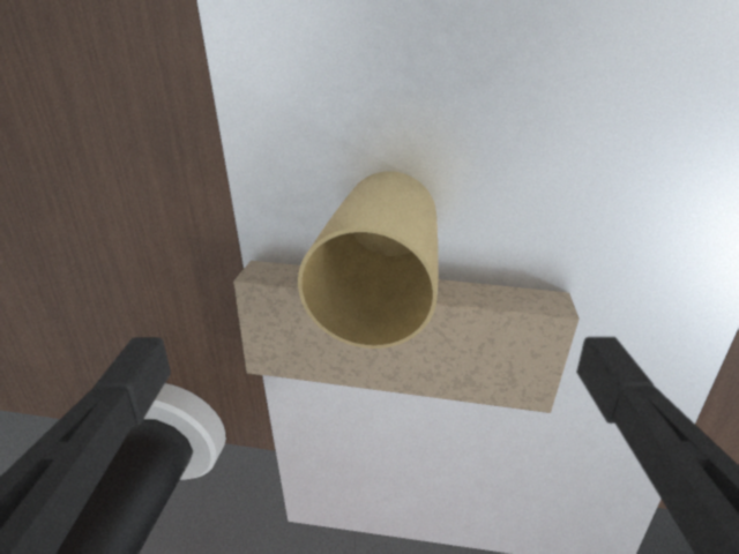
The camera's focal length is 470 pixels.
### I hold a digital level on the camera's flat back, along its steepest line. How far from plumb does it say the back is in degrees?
59

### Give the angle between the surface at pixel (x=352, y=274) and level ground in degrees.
87

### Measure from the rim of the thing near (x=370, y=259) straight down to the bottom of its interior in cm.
7.9

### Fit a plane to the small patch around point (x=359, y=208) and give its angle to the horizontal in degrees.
88

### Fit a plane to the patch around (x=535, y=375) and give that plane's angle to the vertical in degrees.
90

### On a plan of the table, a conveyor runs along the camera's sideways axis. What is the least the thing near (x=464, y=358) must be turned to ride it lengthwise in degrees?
1

